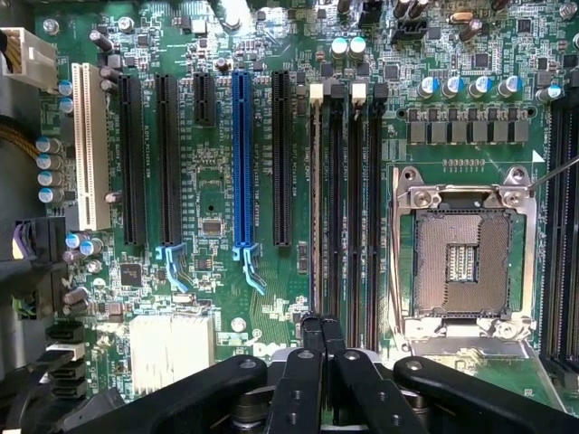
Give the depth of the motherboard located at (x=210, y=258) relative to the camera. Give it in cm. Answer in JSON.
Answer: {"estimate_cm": 19.8}
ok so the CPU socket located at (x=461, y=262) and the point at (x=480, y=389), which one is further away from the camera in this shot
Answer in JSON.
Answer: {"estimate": "CPU socket located at (x=461, y=262)"}
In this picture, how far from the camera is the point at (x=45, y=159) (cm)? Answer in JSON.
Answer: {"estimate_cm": 18.9}
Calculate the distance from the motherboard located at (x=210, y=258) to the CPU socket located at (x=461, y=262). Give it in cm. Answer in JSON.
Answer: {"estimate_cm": 13.6}
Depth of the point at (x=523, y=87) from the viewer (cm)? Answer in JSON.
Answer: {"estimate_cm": 18.2}
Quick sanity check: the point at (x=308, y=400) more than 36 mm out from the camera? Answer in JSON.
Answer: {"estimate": true}
